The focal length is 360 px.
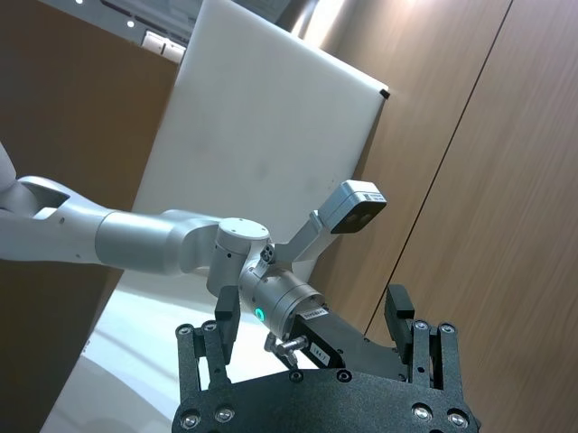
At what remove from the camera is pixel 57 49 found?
0.716 metres

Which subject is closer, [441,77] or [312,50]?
[441,77]

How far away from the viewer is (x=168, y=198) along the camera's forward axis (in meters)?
0.867

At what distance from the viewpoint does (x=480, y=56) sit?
26.02 inches

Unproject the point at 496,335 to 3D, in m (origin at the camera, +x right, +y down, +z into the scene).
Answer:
(0.278, 0.160, 0.475)

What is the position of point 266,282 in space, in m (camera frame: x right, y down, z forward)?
(-0.023, 0.063, 0.337)

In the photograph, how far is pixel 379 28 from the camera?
1.151 meters

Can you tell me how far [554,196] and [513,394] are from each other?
0.839ft

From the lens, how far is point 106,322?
62.8cm

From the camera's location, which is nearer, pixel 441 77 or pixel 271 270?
pixel 271 270

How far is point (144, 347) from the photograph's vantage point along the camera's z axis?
0.595 metres

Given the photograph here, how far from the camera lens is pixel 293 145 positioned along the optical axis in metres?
0.917

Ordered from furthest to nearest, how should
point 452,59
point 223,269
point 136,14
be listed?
point 136,14, point 452,59, point 223,269

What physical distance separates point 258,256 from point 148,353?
351 millimetres

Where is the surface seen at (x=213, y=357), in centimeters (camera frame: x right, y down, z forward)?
(-2.9, 5.3, 13.4)

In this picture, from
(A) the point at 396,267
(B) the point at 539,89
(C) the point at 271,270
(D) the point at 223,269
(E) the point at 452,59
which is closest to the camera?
(C) the point at 271,270

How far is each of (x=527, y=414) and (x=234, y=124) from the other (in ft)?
2.515

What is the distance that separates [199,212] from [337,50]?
1016 millimetres

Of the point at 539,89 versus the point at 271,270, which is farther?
the point at 539,89

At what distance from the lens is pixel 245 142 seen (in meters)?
0.883

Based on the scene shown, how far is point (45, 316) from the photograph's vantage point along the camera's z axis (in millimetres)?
838

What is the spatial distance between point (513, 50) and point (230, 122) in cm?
58.9

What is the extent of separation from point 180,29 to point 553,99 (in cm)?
522.7
